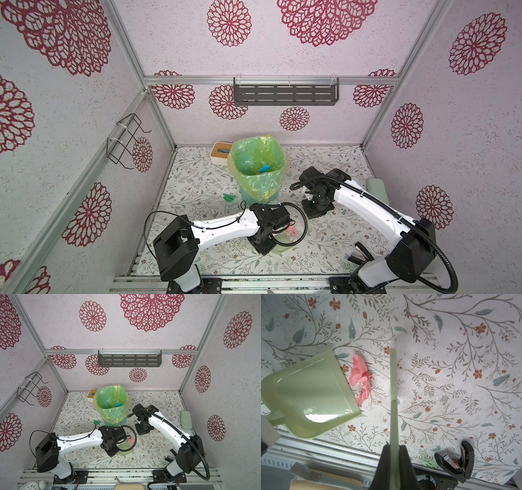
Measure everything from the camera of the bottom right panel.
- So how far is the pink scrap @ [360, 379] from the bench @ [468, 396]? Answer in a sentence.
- The vector from the pink scrap @ [360, 379] to the bench @ [468, 396] has a length of 22.1 centimeters.
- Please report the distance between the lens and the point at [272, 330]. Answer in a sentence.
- The point at [272, 330] is at a depth of 19.3 centimeters.
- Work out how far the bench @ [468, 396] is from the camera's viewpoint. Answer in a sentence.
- In camera coordinates, the bench @ [468, 396] has a depth of 22.5 centimeters.
